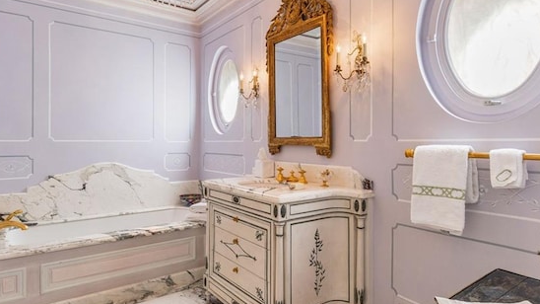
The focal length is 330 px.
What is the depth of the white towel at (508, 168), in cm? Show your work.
Endpoints: (508, 148), (508, 189)
Physical span: about 18.1 cm
Apparent span = 189 - 148 = 41 px
Distance from the camera = focal length * physical span / apparent span = 330 * 18.1 / 41 = 145.7 cm
